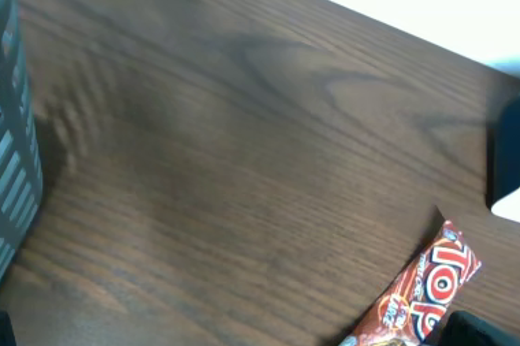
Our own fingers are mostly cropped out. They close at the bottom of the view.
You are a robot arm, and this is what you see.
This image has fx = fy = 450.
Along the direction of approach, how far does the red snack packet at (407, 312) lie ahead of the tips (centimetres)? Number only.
19.5
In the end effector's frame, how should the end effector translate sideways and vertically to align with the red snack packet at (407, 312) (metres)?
0.142 to the right, then 0.175 down
